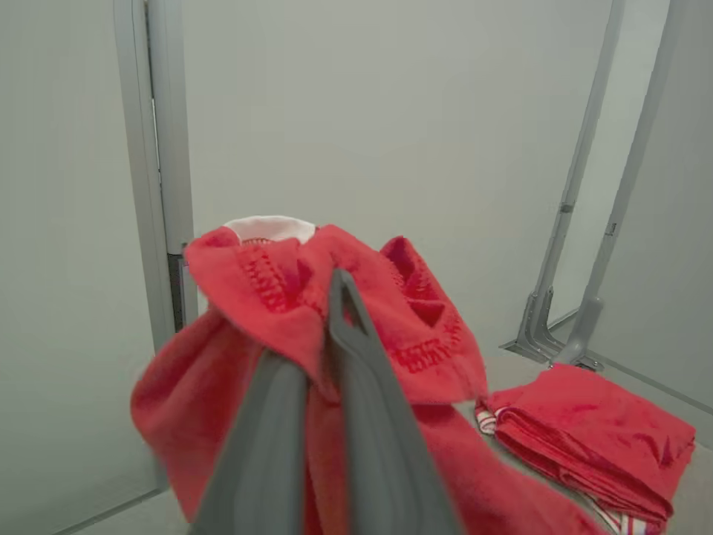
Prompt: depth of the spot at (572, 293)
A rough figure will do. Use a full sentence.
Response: The estimated depth of the spot at (572, 293) from the camera is 117 cm.

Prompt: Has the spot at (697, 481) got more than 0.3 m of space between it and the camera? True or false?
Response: True

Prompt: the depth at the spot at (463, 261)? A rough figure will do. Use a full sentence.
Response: From the lens, the spot at (463, 261) is about 88 cm away.

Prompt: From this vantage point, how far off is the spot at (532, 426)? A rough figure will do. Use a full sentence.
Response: The z-distance from the camera to the spot at (532, 426) is 38 cm.

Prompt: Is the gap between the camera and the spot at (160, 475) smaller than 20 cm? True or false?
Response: False

